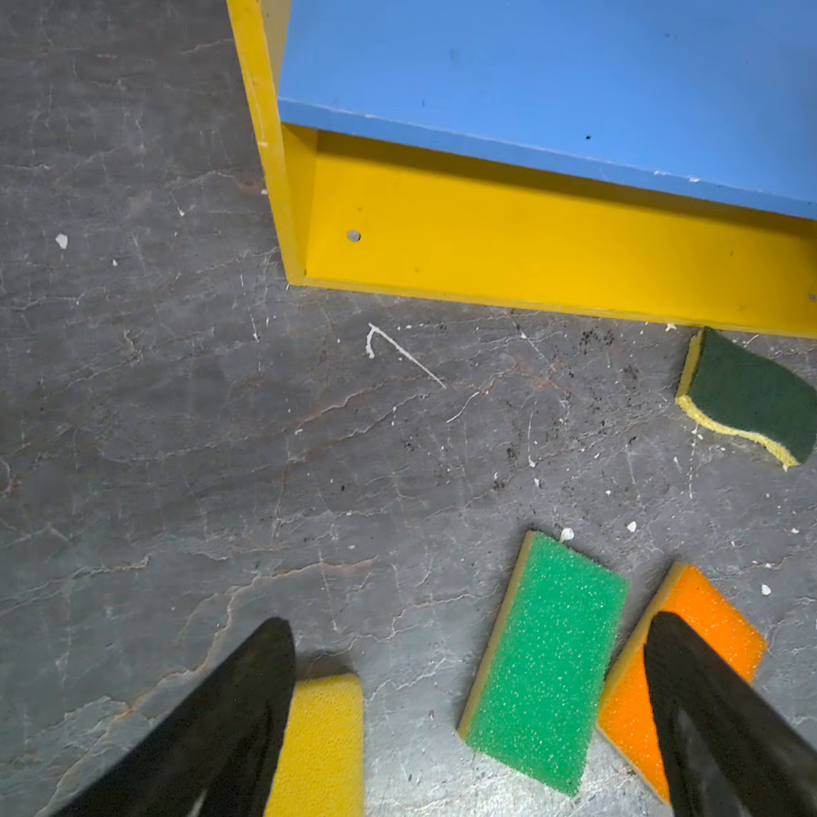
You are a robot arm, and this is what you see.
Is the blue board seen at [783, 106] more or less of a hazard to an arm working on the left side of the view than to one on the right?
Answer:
less
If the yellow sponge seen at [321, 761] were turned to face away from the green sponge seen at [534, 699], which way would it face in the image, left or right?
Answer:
left
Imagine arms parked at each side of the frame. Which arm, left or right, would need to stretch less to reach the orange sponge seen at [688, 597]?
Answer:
right
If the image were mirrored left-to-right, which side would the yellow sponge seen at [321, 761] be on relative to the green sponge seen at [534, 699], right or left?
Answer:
right
